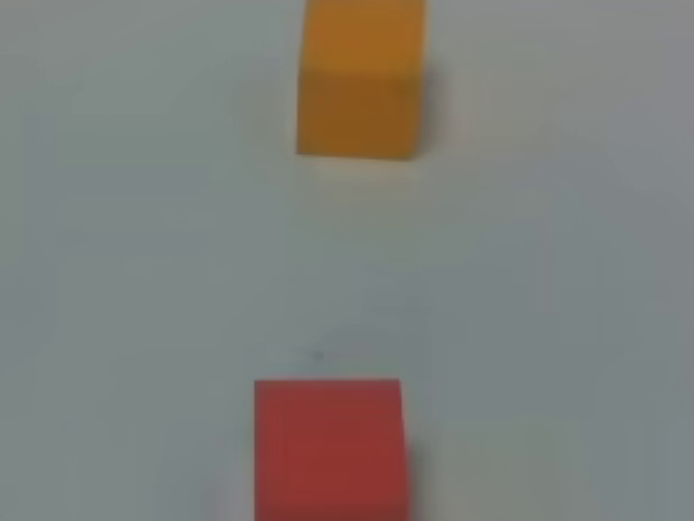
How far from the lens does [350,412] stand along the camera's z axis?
0.384 meters

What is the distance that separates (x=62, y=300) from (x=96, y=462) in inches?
2.54

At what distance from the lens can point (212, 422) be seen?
0.430 m

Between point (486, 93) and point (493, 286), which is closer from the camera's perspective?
point (493, 286)

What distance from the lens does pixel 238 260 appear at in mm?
476

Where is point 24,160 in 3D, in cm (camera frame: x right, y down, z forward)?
(-11.2, -3.5, 50.0)

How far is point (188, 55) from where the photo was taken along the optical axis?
1.784 feet

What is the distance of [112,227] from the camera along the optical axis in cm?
48.1

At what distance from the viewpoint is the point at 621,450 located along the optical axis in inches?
17.13

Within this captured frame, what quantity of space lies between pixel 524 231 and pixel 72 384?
16.1 cm

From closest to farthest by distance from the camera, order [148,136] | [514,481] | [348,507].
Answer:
[348,507] → [514,481] → [148,136]

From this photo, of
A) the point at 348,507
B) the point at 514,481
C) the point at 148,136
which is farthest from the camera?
the point at 148,136

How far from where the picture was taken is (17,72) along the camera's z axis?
53.0cm

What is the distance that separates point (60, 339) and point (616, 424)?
17.2 cm

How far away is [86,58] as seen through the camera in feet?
1.766

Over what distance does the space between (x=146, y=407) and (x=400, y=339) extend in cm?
8.4

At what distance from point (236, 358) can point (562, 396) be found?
0.328 ft

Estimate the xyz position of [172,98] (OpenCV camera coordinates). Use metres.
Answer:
(-0.063, -0.059, 0.528)

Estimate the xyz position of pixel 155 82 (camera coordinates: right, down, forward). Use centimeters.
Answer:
(-7.0, -6.5, 53.3)

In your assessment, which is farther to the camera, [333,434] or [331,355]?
[331,355]

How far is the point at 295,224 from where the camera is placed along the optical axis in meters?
0.489

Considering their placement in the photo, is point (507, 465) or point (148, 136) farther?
point (148, 136)

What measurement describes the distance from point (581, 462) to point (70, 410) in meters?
0.152
